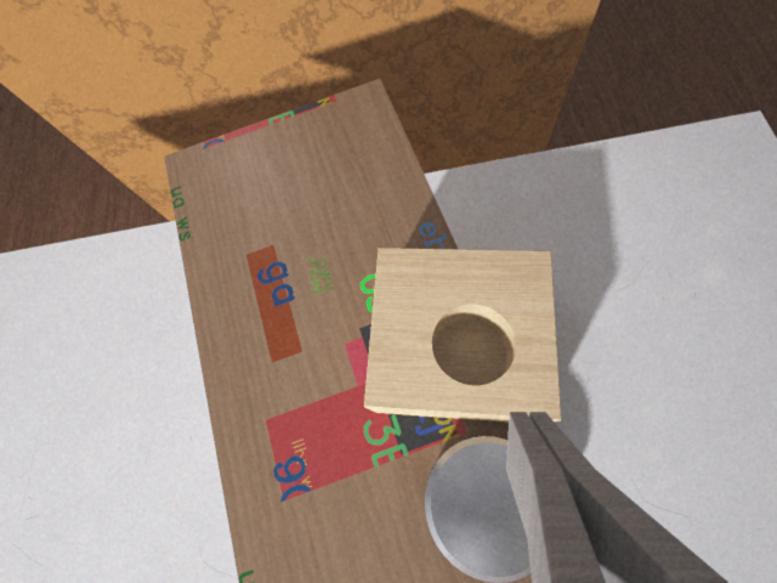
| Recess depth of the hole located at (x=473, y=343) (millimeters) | 40 |
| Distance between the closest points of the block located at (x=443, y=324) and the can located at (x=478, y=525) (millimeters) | 12 |
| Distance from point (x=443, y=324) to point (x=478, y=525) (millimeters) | 132 |
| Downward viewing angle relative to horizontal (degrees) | 69 |
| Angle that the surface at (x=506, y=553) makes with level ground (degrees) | 0 |
